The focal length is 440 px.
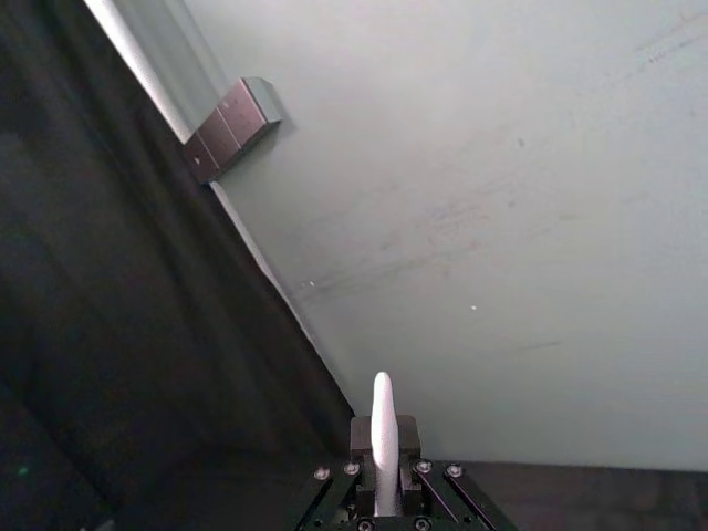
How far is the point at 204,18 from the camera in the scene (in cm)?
77.2

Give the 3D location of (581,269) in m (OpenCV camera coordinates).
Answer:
(0.316, 0.004, 0.602)

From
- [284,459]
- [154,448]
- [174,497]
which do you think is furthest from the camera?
[154,448]

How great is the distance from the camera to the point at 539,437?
764 mm

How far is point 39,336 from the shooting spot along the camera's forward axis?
2.585 ft

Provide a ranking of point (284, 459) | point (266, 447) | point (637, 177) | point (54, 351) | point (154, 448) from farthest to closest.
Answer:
point (266, 447) > point (154, 448) > point (54, 351) > point (284, 459) > point (637, 177)

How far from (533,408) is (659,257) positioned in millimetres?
335

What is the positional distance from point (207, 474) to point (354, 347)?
0.365m

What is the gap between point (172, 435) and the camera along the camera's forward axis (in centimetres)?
89.3

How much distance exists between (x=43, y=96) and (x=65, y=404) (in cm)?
58.3

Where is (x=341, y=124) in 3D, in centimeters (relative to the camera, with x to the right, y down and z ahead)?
(-2.0, -23.3, 71.4)

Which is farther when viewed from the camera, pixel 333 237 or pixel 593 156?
pixel 333 237

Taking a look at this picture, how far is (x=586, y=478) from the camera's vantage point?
350mm

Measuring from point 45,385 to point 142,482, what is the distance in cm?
26.3

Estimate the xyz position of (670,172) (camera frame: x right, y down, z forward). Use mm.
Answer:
(367, -109, 499)

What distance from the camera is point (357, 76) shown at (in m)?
0.662

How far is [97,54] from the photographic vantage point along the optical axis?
0.878 metres

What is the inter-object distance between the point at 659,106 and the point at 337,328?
2.176ft

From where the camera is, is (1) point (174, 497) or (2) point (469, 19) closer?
(2) point (469, 19)

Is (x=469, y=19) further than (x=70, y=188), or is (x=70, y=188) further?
(x=70, y=188)

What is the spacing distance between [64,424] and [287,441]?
0.437 meters

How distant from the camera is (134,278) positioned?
87.6 centimetres

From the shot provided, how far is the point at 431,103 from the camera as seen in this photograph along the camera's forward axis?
617 mm
